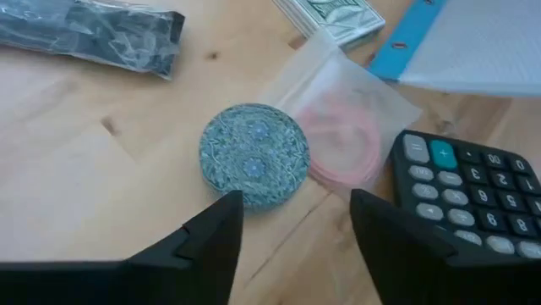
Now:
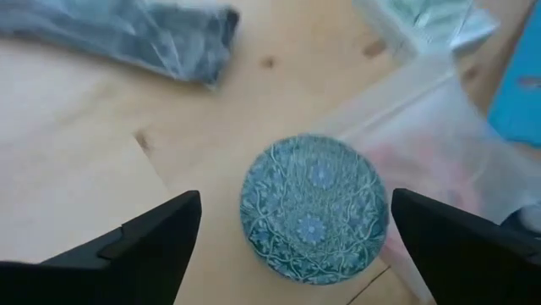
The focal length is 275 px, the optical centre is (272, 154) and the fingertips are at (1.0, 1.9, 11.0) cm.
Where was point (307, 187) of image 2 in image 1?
[248, 139]
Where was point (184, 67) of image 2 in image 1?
[140, 61]
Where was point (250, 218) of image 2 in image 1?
[207, 164]
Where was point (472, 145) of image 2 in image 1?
[367, 96]
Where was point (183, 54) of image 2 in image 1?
[138, 51]
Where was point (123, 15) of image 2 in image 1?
[78, 19]
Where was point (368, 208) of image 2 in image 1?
[294, 150]
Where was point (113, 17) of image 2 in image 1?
[69, 21]
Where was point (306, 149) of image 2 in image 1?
[245, 113]
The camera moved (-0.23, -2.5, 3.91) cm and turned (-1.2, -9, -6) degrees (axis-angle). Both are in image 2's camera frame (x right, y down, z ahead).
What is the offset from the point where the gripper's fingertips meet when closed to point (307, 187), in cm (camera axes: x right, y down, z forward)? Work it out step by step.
Match in image 1: (248, 139)
Lens distortion: small
Without the rotation = (248, 139) rotated by (1.2, 9, 6) degrees = (293, 133)
Parallax in y = 133 − 187 = -54 px
Pixels from centre = 133 − 154 = -21 px
Depth = (focal length × move down − pixels from centre × move ahead) / parallax = (275 × (-2.5) − (-21) × 3.91) / (-54) = (-687.5 − (-82.11)) / (-54) = -605.39 / (-54) = 11.2 cm
Right of the camera = (x − centre x) × depth / focal length = (307 − 272) × 11.2 / 275 = 1.4 cm
Down from the camera = (y − centre y) × depth / focal length = (187 − 154) × 11.2 / 275 = 1.3 cm
Offset = (right, down, depth) − fingertips = (1.4, 1.3, 11.2) − (1.0, 1.9, 11.0) = (0.4, -0.6, 0.2) cm
Between the fingers? yes
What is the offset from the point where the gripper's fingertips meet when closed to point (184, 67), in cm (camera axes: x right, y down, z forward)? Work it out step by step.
Match in image 1: (140, 61)
Lens distortion: small
Without the rotation = (140, 61) rotated by (1.2, 9, 6) degrees = (199, 50)
Parallax in y = 50 − 67 = -17 px
Pixels from centre = 50 − 154 = -104 px
Depth = (focal length × move down − pixels from centre × move ahead) / parallax = (275 × (-2.5) − (-104) × 3.91) / (-17) = (-687.5 − (-406.64)) / (-17) = -280.86 / (-17) = 16.5 cm
Right of the camera = (x − centre x) × depth / focal length = (184 − 272) × 16.5 / 275 = -5.3 cm
Down from the camera = (y − centre y) × depth / focal length = (67 − 154) × 16.5 / 275 = -5.2 cm
Offset = (right, down, depth) − fingertips = (-5.3, -5.2, 16.5) − (1.0, 1.9, 11.0) = (-6.3, -7.1, 5.5) cm
Between the fingers? no
